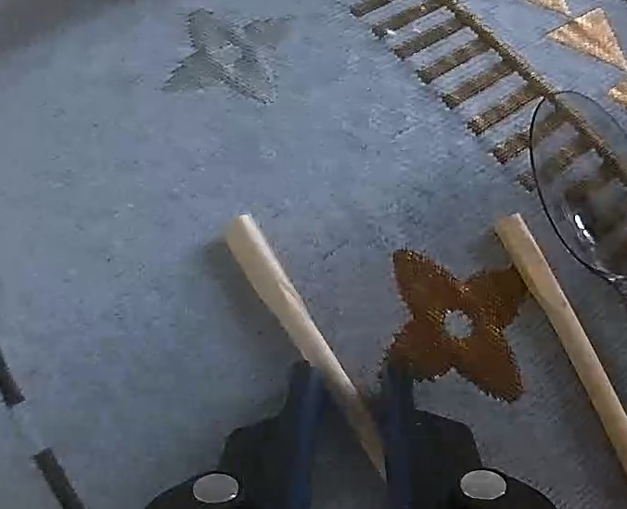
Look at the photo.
**Is point (394, 329) less than 71 mm from the camera?**
no

**Answer this for the image: point (394, 6) closer to the camera than point (93, 505)?**
no

**Give me the depth of point (49, 108). Answer in mm.**
164 mm

**i need the depth for point (425, 274)
Answer in mm.**
140 mm

